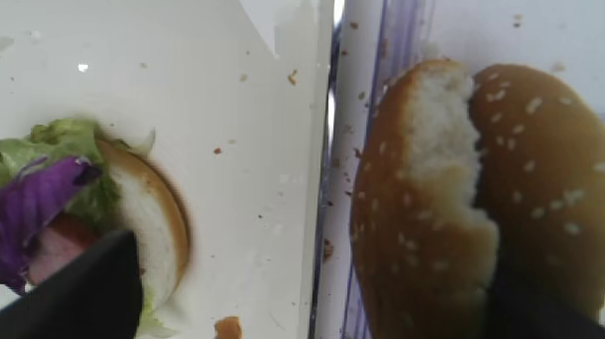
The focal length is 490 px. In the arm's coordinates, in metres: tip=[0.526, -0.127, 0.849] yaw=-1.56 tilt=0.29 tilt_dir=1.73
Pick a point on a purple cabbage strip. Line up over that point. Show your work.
Purple cabbage strip: at (24, 205)
Going straight down, the gripper lands at: (343, 142)
Gap right in the picture ≈ -0.109 m
Gap up in the picture ≈ -0.019 m
Picture right, in the arm's axes = (cos(yaw), sin(yaw)) = (cos(-1.56), sin(-1.56)) = (0.011, -1.000)
Picture up, in the arm's axes = (-sin(yaw), cos(yaw)) = (1.000, 0.011)
Move = gap right × picture right + gap up × picture up = -0.109 × (0.011, -1.000) + (-0.019) × (1.000, 0.011) = (-0.020, 0.109) m
Target = tip + move = (0.526, -0.127) + (-0.020, 0.109) = (0.506, -0.018) m
Distance to move = √((-0.020)² + 0.109²) = 0.111 m
Lined up to begin with (within 0.02 m)? 0.111 ≥ 0.02, so no
